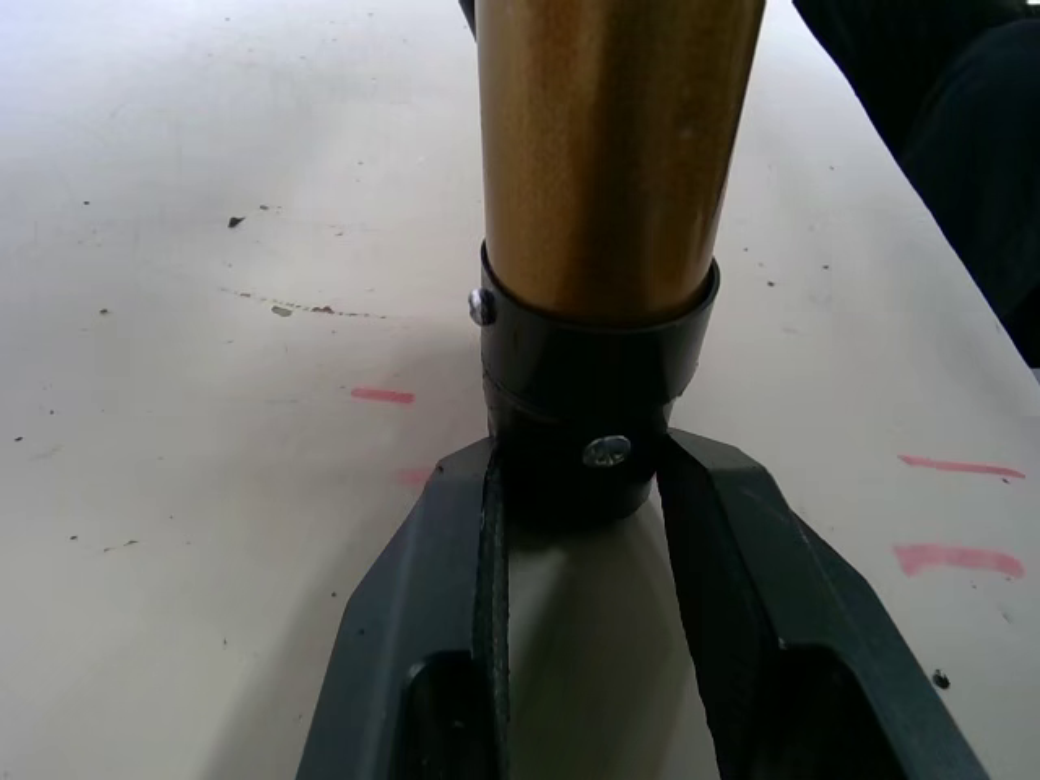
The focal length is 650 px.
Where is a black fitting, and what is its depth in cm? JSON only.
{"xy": [579, 397], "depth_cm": 7.9}
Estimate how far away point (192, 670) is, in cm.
8.3
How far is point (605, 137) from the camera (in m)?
0.061
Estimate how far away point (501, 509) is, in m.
0.082
